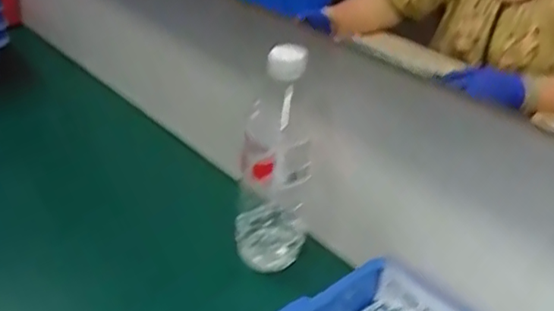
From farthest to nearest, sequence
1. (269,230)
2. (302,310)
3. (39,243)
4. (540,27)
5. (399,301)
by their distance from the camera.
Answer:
(39,243), (540,27), (269,230), (399,301), (302,310)

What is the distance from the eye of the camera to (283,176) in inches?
21.04

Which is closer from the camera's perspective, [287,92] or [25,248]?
[287,92]

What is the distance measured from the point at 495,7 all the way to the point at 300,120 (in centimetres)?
76.5

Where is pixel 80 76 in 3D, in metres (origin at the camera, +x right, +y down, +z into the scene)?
(-0.266, -0.108, 0.794)

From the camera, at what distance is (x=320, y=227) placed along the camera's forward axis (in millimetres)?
599

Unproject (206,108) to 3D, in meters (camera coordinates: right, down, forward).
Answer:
(-0.147, -0.099, 1.225)

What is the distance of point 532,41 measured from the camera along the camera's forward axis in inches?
42.42

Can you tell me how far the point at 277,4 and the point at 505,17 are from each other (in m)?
0.447

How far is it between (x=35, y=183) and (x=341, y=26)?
26.22 inches

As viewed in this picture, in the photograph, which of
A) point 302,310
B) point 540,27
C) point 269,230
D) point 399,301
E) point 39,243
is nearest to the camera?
point 302,310

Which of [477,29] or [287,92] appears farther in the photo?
[477,29]

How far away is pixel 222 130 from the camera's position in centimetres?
132.6

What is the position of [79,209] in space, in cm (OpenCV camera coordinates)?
(-38.0, 10.4, 112.5)

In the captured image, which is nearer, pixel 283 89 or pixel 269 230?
pixel 283 89

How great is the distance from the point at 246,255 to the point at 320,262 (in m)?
0.079

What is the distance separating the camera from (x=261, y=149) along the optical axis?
529 mm

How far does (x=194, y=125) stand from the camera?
125.3cm

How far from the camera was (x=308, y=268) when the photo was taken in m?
0.617

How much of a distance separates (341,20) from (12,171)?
0.675 m

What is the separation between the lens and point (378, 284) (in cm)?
54.3

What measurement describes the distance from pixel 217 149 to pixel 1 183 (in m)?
0.483

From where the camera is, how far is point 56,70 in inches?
31.15
